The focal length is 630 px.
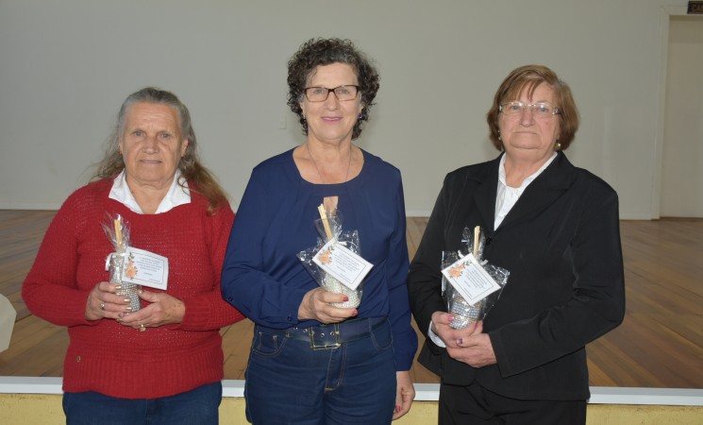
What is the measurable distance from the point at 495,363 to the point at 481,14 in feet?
26.0

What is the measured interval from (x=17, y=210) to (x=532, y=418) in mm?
9264

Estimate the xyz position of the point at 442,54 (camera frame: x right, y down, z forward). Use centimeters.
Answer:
(128, -223, 893)

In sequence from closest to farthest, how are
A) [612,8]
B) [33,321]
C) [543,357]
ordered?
[543,357] → [33,321] → [612,8]

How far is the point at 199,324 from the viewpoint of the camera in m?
1.79

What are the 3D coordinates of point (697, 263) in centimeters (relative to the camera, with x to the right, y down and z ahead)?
(342, 51, 624)

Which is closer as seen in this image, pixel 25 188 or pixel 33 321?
pixel 33 321

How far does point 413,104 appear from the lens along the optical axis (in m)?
9.02

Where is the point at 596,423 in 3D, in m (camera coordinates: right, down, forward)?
(0.94, 0.81, 2.43)

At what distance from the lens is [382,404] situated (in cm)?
176

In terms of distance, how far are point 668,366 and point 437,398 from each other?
1653 mm

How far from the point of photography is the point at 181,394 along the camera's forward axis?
181 centimetres

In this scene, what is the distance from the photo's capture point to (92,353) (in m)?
1.78

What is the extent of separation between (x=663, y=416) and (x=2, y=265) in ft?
18.0

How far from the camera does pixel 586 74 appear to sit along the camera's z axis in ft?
29.1

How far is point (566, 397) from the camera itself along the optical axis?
5.55 feet

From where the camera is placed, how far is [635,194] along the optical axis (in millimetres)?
9148

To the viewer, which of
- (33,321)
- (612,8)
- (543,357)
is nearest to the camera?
(543,357)

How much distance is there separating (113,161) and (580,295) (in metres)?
1.44

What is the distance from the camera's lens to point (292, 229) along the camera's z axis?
1733 millimetres

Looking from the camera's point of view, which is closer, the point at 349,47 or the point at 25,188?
the point at 349,47

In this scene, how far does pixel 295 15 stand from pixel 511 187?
763 centimetres

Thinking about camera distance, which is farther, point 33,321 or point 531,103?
point 33,321
